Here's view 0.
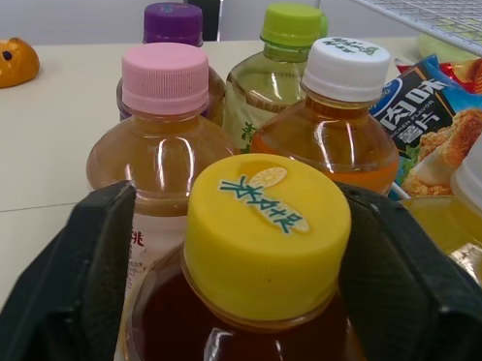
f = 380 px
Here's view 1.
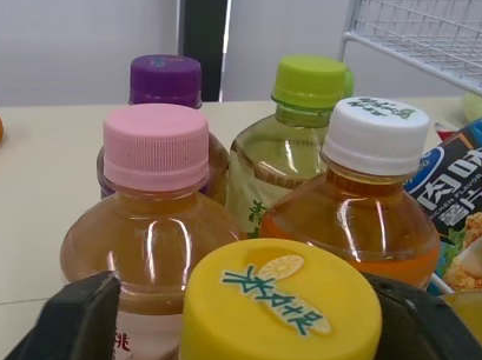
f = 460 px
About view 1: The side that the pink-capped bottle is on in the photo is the left.
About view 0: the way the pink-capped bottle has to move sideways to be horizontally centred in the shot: right.
